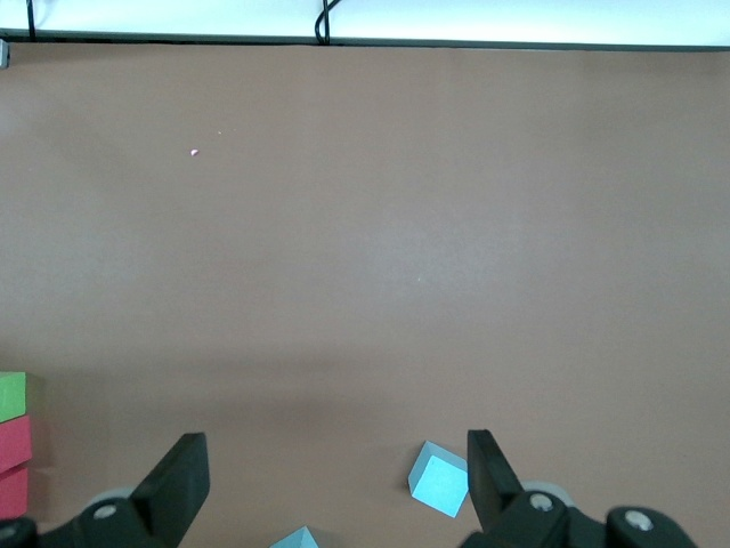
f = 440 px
Camera-to-light-blue cubes at x=439, y=480 range?
(A) 548 mm
(B) 1081 mm
=> A
At what distance from the camera does the point at x=578, y=128 appear?
(A) 289 mm
(B) 635 mm
(C) 1391 mm
=> B
I'd like to know the distance between the light-blue cubes at x=439, y=480 and the point at x=218, y=34.
(A) 221 mm
(B) 685 mm
(C) 389 mm
=> B
What's the distance between the point at x=551, y=226 and the point at x=69, y=380?
(A) 1213 mm
(B) 718 mm
=> B
Can you tell how far the point at x=551, y=226 is from the camera?
(A) 628 mm
(B) 348 mm
=> A
300 mm: is the point at x=403, y=159 farther than that from the camera?
(A) Yes
(B) No
=> A
Tell me how far into the scene the point at x=87, y=332 sits, measured from the camera.
(A) 1265 mm
(B) 304 mm
(C) 620 mm
(D) 149 mm
=> C
